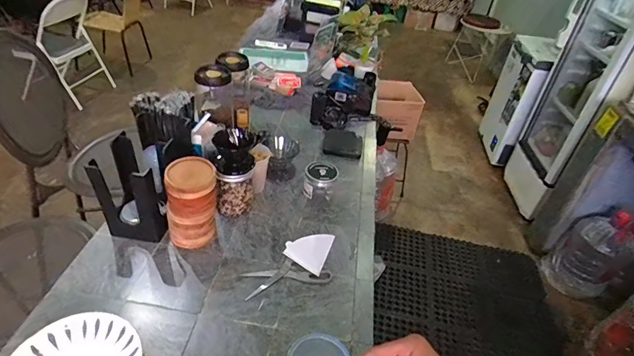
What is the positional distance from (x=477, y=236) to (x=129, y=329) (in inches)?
92.70

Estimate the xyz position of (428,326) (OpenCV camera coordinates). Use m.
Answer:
(0.568, 0.755, 1.937)

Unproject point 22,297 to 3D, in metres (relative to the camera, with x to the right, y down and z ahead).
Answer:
(-1.127, 0.457, 1.469)

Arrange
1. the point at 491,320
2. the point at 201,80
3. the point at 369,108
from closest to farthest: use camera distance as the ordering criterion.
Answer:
the point at 201,80 → the point at 369,108 → the point at 491,320

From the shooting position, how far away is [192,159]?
0.803 meters

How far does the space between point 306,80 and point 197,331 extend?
1.114 meters

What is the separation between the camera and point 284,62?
1839 mm

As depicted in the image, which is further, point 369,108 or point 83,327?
point 369,108

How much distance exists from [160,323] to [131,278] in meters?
0.134

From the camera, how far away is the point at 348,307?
2.630ft

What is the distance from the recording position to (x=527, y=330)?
193.1cm

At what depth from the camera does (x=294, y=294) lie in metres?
0.804

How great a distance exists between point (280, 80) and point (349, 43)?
413 mm

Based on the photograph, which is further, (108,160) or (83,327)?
(108,160)

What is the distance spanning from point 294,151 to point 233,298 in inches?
19.33

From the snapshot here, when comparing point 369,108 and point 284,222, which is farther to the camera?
point 369,108

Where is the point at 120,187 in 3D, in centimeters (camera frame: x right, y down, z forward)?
(-44.9, 2.2, 87.6)

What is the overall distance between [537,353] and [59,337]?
6.681ft

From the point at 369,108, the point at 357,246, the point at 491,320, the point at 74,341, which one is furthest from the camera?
the point at 491,320

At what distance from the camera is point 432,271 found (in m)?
2.227

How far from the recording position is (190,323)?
0.731m

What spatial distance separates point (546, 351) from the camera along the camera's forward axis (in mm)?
1867

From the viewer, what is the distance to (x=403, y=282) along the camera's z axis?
2134mm
